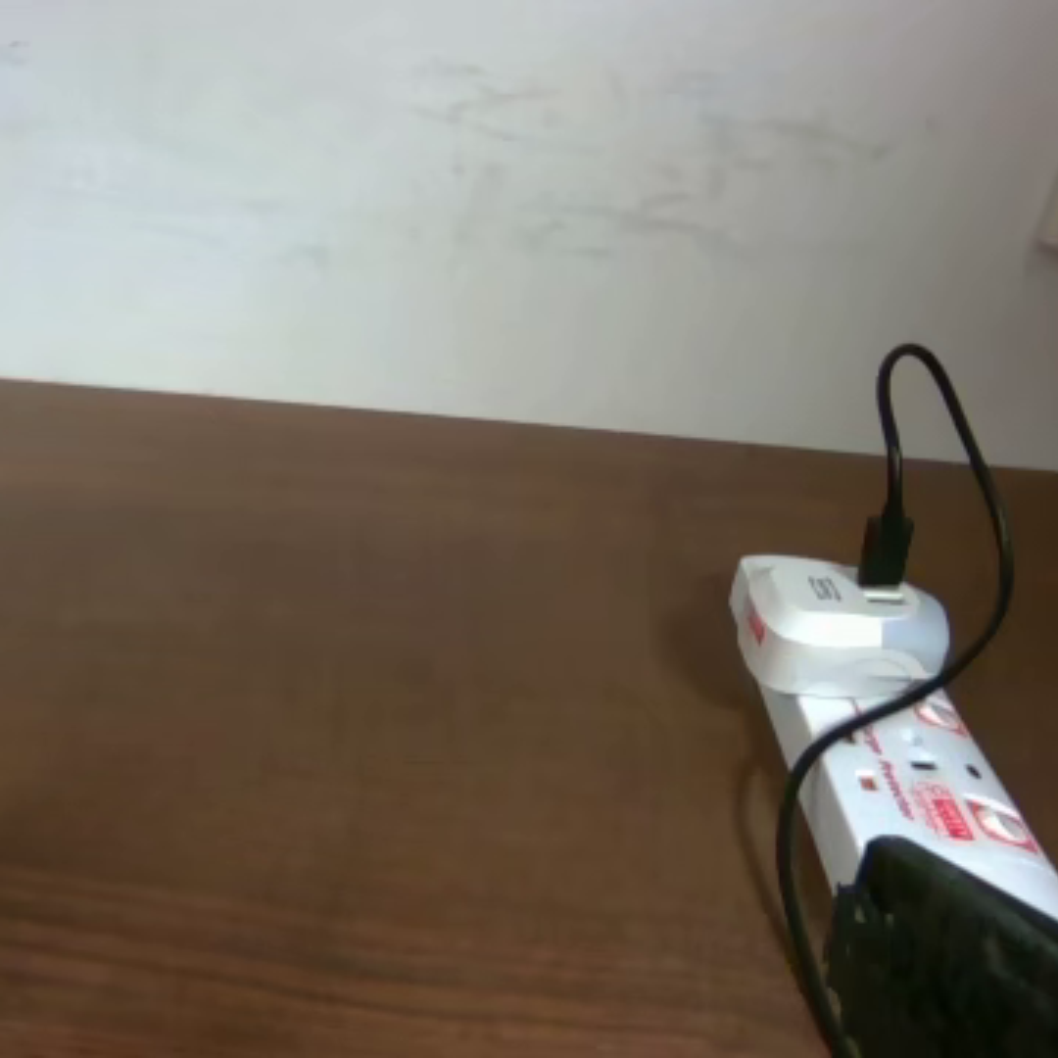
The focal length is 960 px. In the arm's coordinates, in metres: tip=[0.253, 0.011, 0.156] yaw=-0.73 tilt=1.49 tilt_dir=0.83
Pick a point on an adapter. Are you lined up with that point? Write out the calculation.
Adapter: at (827, 601)
Going straight down, the gripper lands: below the image
Offset right in the image ≈ 0.160 m
Offset up in the image ≈ 0.224 m
Image right, in the arm's axes = (cos(yaw), sin(yaw)) = (cos(-0.73), sin(-0.73)) = (0.745, -0.667)
Image up, in the arm's axes = (-sin(yaw), cos(yaw)) = (0.667, 0.745)
Move = offset right · image right + offset up · image up = 0.160 · (0.745, -0.667) + 0.224 · (0.667, 0.745) = (0.269, 0.060) m
Goal = tip + move = (0.253, 0.011) + (0.269, 0.060) = (0.522, 0.071) m
Length of the move = √(0.269² + 0.060²) = 0.276 m
Lined up (within 0.02 m)? 0.276 ≥ 0.02, so no
